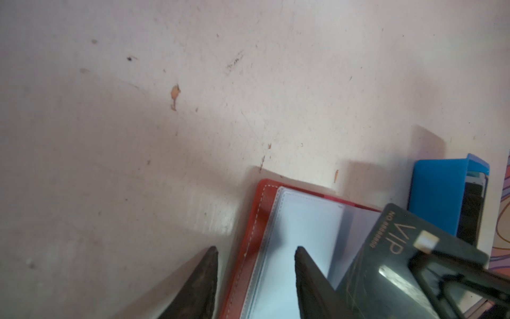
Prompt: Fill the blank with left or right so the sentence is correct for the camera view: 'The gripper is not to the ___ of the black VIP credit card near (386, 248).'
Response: right

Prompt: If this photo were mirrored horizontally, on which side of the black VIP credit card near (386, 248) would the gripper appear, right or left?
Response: right

